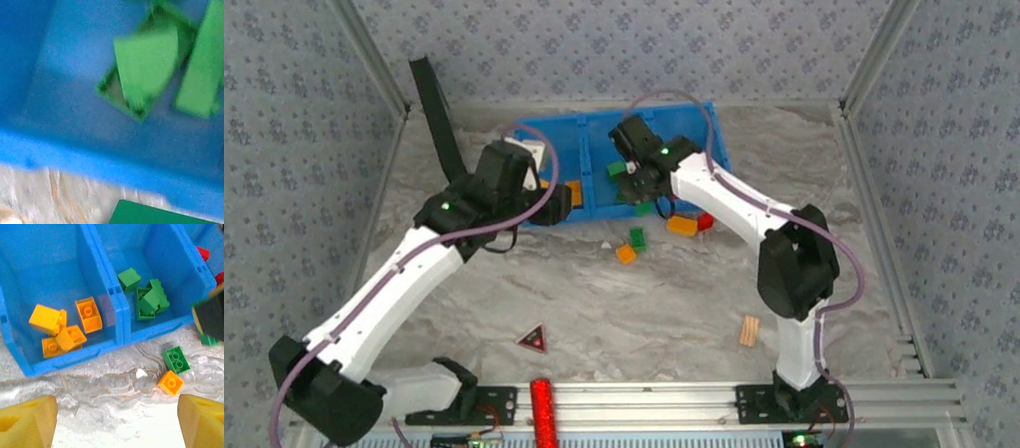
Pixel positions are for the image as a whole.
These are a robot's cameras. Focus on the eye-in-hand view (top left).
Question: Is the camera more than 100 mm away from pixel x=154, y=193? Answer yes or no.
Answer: yes

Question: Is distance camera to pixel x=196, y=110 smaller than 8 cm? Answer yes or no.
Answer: no

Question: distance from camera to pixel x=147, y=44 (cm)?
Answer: 17.2 cm

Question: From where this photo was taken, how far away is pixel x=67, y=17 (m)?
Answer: 0.228 m

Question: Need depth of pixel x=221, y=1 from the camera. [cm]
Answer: 18.9 cm

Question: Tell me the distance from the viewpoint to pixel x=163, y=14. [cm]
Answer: 20.7 cm

